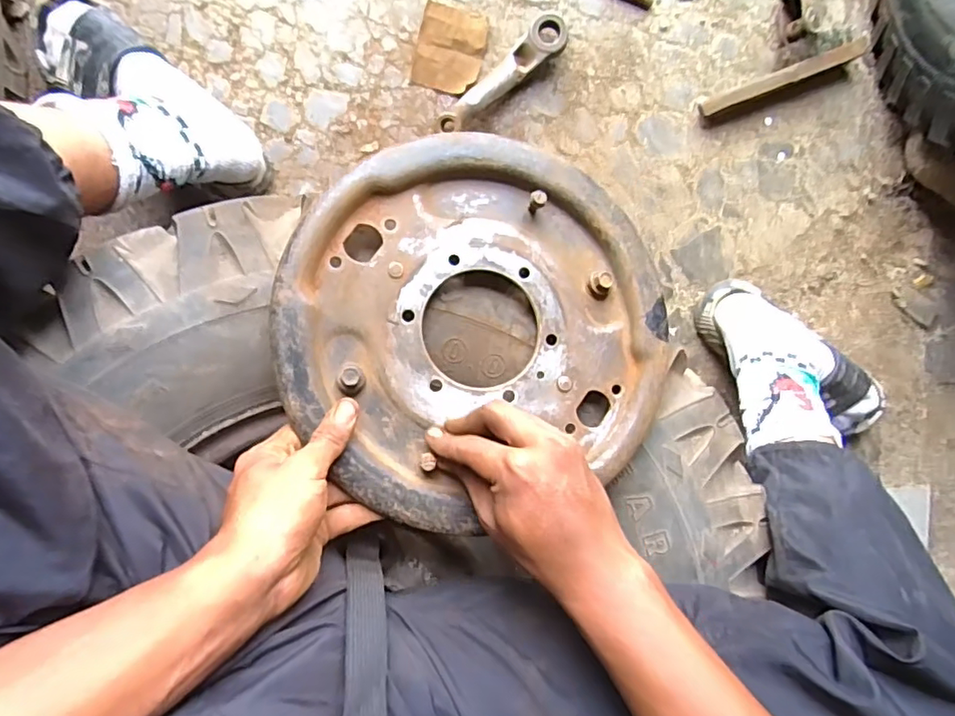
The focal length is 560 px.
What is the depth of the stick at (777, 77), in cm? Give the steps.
Edge pixels: (700, 112), (870, 42)
Real size: about 23.0 cm
Size in pixels = sqrt((870 - 700)^2 + (112 - 42)^2) = 184 px
Depth = focal length * real size / size in pixels = 560 * 23.0 / 184 = 70.0 cm
